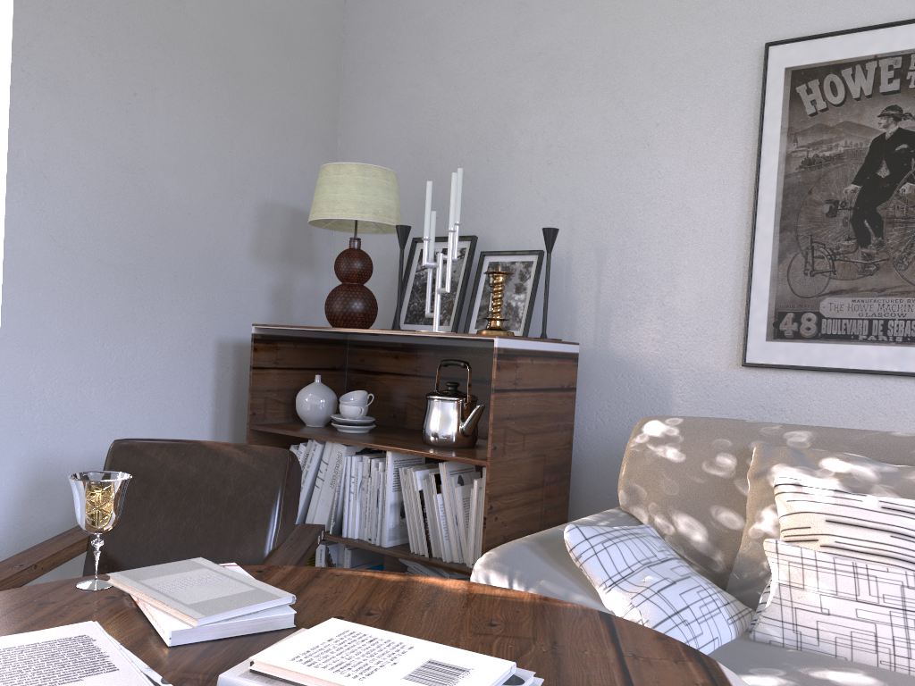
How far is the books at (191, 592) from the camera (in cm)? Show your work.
Edge pixels: (109, 575), (294, 601)
Real size ≈ 23.4 cm
Apparent size = sqrt((294 - 109)^2 + (601 - 575)^2) = 187 px
Focal length ≈ 790 px
Depth = focal length * real size / apparent size = 790 * 23.4 / 187 = 98.9 cm
